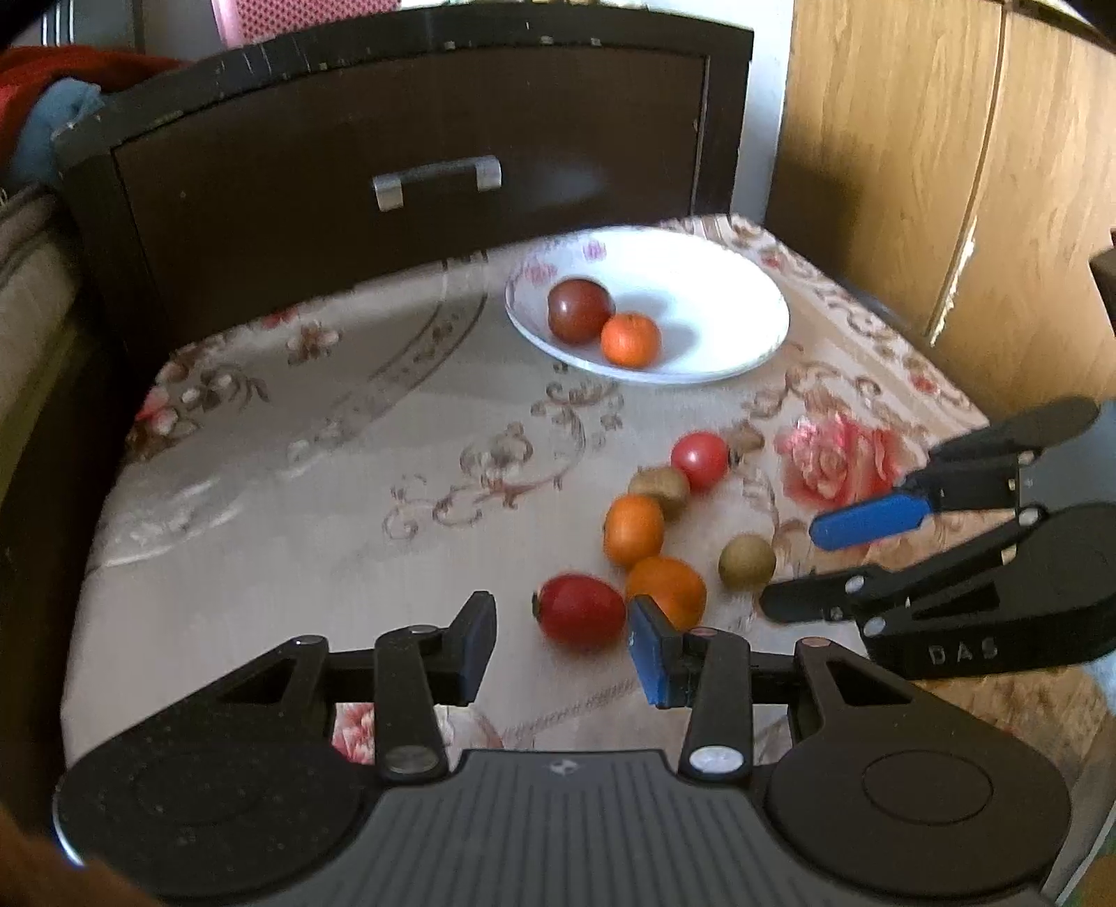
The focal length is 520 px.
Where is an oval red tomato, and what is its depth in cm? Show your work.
Location: (579, 612)
Edges: (570, 647), (586, 575)
Size in pixels = sqrt((586 - 570)**2 + (647 - 575)**2) = 74 px
Physical size ~ 2.8 cm
Distance = focal length * physical size / size in pixels = 520 * 2.8 / 74 = 19.7 cm
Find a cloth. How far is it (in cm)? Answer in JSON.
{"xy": [354, 461], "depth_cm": 26.6}
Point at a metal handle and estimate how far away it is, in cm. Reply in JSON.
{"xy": [489, 178], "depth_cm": 32.3}
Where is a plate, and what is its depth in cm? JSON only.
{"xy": [722, 316], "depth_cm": 33.5}
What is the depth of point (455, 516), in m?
0.245
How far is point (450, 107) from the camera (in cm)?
28.7
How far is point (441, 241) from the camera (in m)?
0.361
